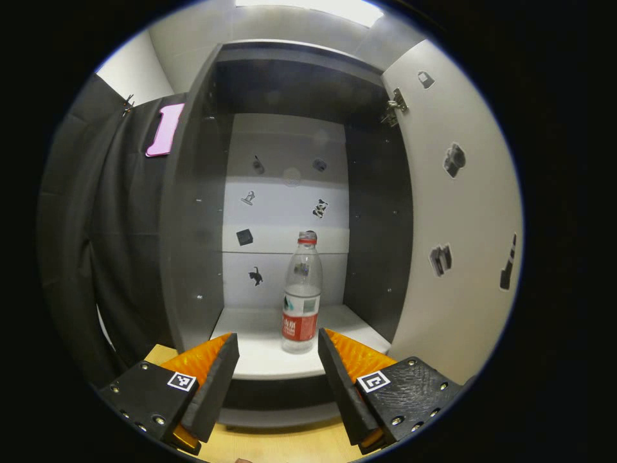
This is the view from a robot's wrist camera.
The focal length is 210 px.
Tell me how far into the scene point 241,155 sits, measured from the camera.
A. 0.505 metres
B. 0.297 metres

A

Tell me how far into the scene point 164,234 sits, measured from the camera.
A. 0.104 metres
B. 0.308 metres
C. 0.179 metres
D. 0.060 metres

C

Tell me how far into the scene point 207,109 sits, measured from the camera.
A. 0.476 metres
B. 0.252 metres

B

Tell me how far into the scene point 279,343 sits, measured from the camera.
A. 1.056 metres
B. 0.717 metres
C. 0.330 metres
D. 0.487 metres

C

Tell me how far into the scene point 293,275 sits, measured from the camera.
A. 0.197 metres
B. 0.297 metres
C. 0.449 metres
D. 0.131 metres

B

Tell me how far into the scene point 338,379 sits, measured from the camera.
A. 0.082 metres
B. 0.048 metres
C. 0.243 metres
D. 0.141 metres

A

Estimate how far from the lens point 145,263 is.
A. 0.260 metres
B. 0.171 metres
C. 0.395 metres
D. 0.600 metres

D

